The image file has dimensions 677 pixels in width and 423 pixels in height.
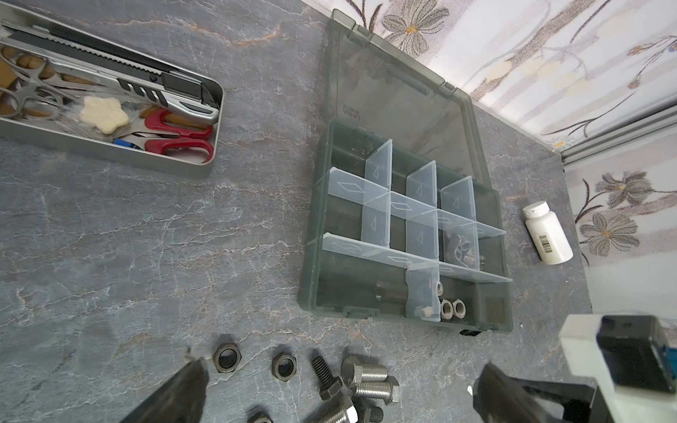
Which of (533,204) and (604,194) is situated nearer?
(533,204)

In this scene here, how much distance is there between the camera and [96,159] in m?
0.228

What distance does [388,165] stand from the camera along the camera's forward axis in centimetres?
31.4

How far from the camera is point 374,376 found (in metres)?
0.281

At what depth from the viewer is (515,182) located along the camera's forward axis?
557mm

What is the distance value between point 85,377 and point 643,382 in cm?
35.5

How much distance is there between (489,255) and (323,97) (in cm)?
32.4

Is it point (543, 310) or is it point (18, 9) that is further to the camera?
point (543, 310)

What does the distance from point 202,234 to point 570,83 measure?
729 mm

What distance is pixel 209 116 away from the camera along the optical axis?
0.846ft

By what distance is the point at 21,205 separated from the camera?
0.200 meters

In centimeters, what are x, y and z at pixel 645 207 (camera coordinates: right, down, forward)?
(69.1, -0.8, 61.0)

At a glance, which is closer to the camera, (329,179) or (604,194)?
(329,179)

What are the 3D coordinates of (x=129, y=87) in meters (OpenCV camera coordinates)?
(-0.178, -0.099, 0.235)

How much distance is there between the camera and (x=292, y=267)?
0.937ft

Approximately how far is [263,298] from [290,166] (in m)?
0.138

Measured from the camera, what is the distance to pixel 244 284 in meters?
0.259

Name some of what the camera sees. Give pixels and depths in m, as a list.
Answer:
- loose screws [364,384]: 0.276 m
